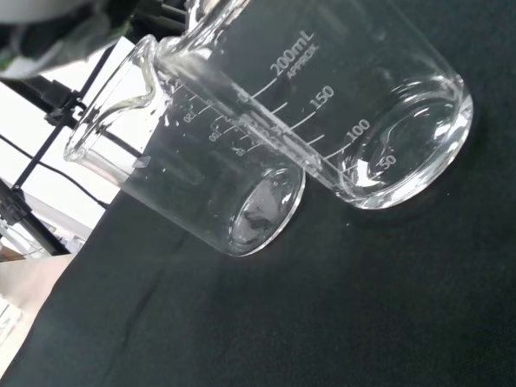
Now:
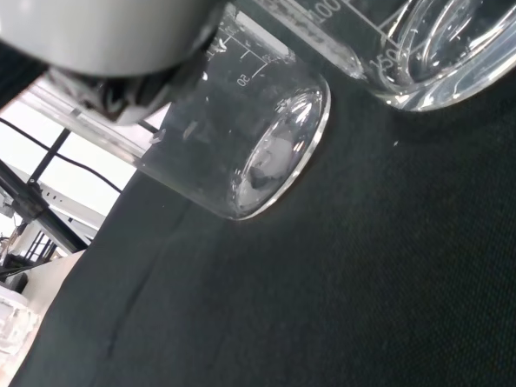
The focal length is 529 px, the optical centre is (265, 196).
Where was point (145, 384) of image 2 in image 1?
[165, 370]
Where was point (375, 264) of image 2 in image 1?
[333, 301]
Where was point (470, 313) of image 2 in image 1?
[381, 333]
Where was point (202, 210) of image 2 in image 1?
[201, 241]
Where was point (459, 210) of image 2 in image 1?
[380, 276]
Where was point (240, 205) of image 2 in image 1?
[235, 245]
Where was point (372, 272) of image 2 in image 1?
[331, 305]
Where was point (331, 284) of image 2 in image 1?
[306, 310]
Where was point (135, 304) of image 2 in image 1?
[144, 310]
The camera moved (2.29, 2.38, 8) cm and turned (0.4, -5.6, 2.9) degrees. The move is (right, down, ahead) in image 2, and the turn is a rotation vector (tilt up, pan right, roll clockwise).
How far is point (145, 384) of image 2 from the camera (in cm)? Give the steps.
Same point in image 1: (165, 370)
Lens distortion: small
With the camera's turn undone = (165, 370) rotated by (-0.4, 5.6, -2.9) degrees = (226, 375)
Disparity in x = 226 - 145 = 81 px
Pixels from centre = 226 - 265 = -39 px
Depth = (focal length * move right - pixels from centre * move ahead) / disparity = (529 * 2.29 - (-39) * 8) / 81 = (1211.41 - (-312)) / 81 = 1523.41 / 81 = 18.8 cm
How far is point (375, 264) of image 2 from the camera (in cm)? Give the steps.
Same point in image 1: (333, 301)
Lens distortion: small
With the camera's turn undone = (333, 301) rotated by (-0.4, 5.6, -2.9) degrees = (392, 302)
Disparity in y = 302 - 264 = 38 px
Pixels from centre = 302 - 196 = 106 px
Depth = (focal length * move down - pixels from centre * move ahead) / disparity = (529 * 2.38 - 106 * 8) / 38 = (1259.02 - 848) / 38 = 411.02 / 38 = 10.8 cm
